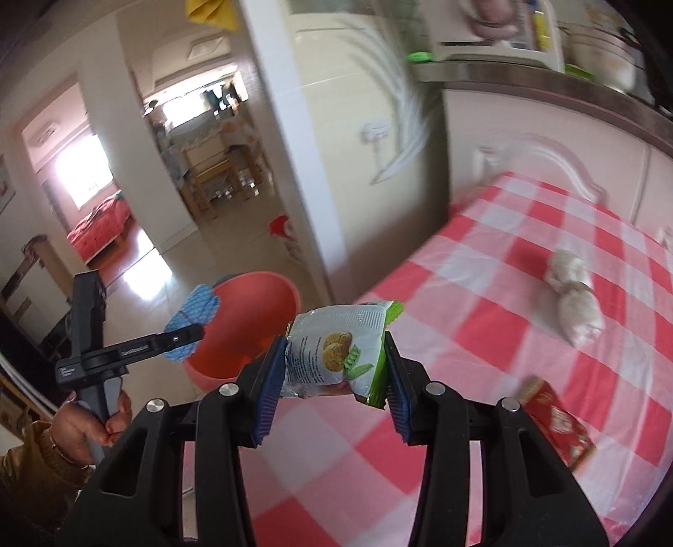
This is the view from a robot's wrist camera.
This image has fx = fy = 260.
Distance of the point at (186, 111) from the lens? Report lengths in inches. 128.7
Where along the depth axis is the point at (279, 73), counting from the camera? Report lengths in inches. 10.3
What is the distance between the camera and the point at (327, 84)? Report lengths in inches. 13.5
